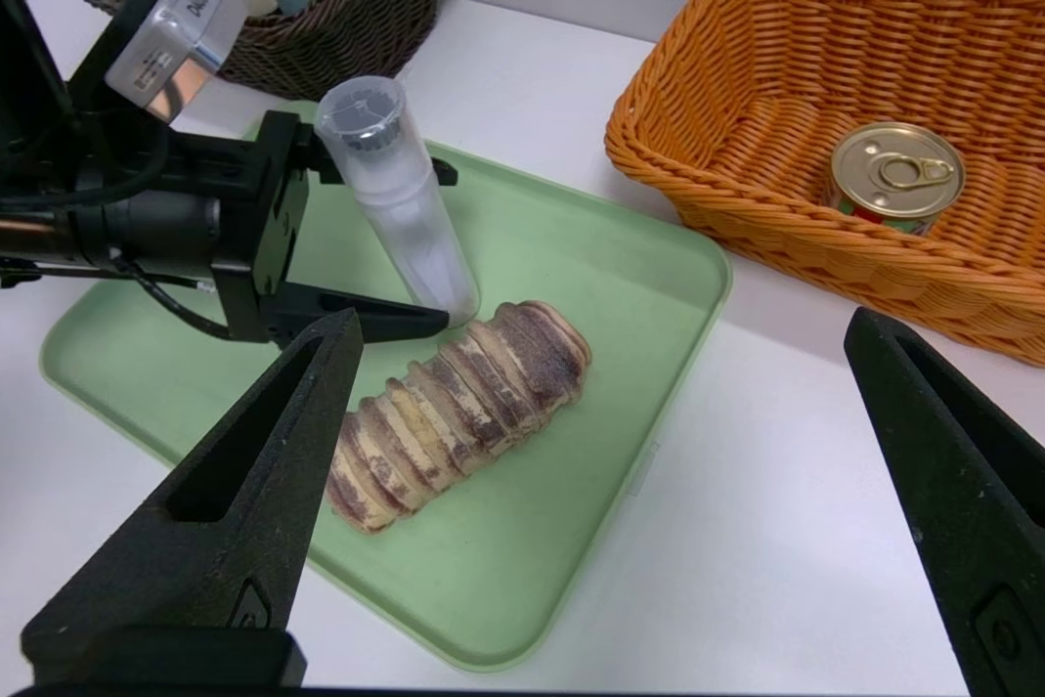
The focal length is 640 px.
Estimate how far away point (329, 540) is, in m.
0.331
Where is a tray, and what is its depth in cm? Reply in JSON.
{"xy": [465, 573], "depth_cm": 31.3}
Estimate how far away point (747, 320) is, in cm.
36.2
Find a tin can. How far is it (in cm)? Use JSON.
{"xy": [895, 182], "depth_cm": 33.3}
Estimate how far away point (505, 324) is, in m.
0.332
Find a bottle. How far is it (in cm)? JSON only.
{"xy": [366, 125], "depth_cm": 25.6}
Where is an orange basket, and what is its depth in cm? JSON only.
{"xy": [1030, 76], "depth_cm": 34.6}
